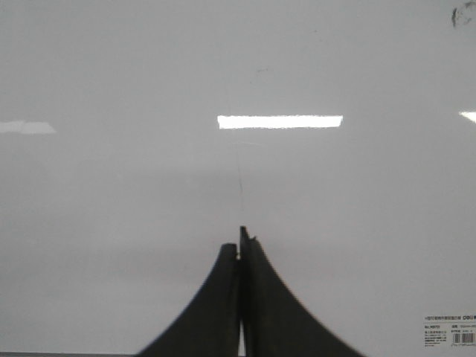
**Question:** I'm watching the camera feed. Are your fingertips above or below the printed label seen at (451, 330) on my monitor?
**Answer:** above

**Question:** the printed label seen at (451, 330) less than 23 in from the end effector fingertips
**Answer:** yes

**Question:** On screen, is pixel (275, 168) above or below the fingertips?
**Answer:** above

